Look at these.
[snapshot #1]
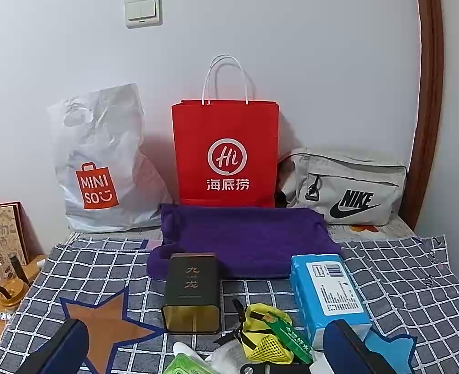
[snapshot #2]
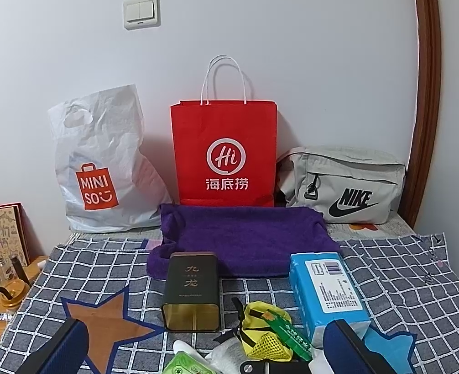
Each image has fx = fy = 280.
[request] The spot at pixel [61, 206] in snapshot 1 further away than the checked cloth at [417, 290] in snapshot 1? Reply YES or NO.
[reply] YES.
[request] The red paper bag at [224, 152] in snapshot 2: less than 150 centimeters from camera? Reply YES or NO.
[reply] YES.
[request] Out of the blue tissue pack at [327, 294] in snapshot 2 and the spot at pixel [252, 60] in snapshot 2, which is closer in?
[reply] The blue tissue pack at [327, 294] in snapshot 2 is the nearer one.
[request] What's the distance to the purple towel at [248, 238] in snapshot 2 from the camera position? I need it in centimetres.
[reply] Looks like 59.2 centimeters.
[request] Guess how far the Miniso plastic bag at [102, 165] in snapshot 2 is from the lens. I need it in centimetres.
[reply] Estimated at 51.7 centimeters.
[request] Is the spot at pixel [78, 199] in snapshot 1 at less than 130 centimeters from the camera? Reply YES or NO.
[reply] YES.
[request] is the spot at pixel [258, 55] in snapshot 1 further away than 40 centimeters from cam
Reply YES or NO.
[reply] YES.
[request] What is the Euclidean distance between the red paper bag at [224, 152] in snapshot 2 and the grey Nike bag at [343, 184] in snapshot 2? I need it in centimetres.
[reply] About 29.1 centimeters apart.
